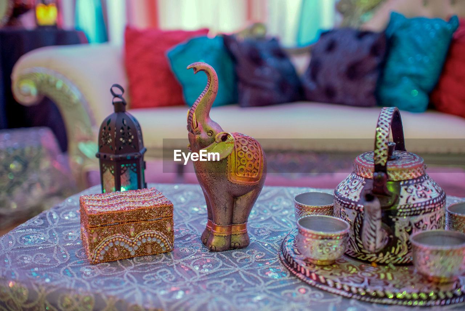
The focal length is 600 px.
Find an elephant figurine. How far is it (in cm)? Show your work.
Pixel: (225, 172)
Opposite edges: (205, 63), (237, 247)
Span in pixels = √((237 - 205)² + (247 - 63)²) = 187 px
Actual span ≈ 25.3 cm
Depth = focal length · actual span / span in pixels = 600 · 25.3 / 187 = 81.2 cm
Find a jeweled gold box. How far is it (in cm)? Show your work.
Pixel: (125, 224)
Opposite edges: (81, 228), (172, 220)
Span in pixels = √((172 - 81)² + (228 - 220)²) = 91 px
Actual span ≈ 12.4 cm
Depth = focal length · actual span / span in pixels = 600 · 12.4 / 91 = 81.8 cm
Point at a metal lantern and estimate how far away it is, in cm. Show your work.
Pixel: (120, 149)
Opposite edges: (117, 84), (123, 190)
Span in pixels = √((123 - 117)² + (190 - 84)²) = 106 px
Actual span ≈ 16.8 cm
Depth = focal length · actual span / span in pixels = 600 · 16.8 / 106 = 95.1 cm
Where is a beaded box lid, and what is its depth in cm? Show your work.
Pixel: (124, 207)
Opposite edges: (81, 211), (172, 203)
Span in pixels = √((172 - 81)² + (211 - 203)²) = 91 px
Actual span ≈ 12.5 cm
Depth = focal length · actual span / span in pixels = 600 · 12.5 / 91 = 82.4 cm
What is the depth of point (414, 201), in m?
0.728
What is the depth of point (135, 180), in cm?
95.6
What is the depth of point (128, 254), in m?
0.805
